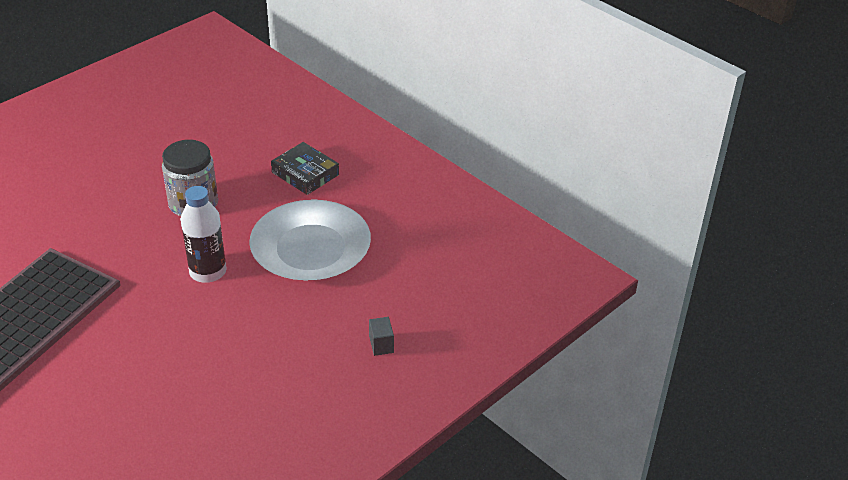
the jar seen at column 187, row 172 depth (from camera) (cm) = 166
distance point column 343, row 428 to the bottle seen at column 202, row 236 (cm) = 34
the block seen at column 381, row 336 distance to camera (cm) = 150
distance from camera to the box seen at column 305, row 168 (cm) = 177
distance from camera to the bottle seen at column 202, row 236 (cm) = 156
